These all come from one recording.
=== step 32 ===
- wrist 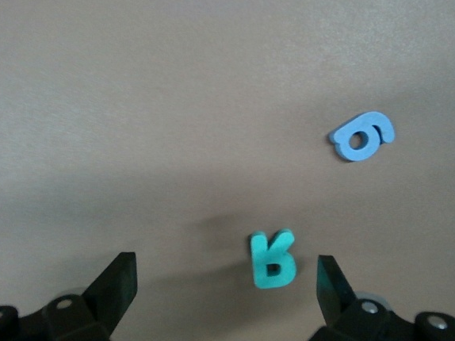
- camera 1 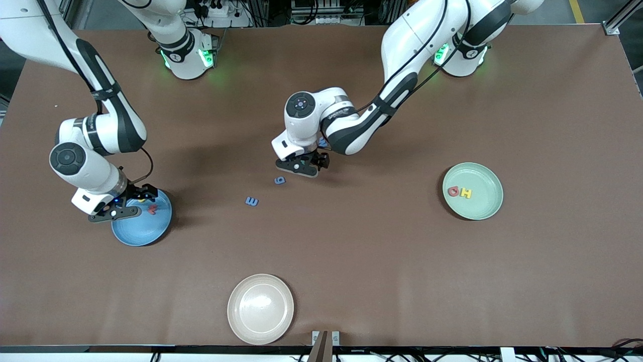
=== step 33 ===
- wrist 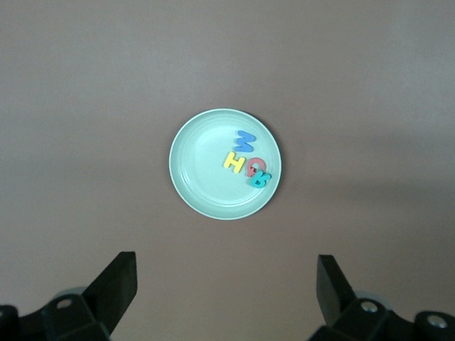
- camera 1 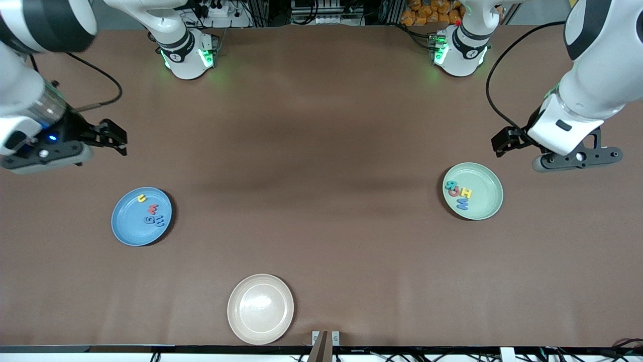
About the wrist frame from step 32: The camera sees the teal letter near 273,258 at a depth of 181mm.
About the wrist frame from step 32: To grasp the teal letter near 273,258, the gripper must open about 24mm.
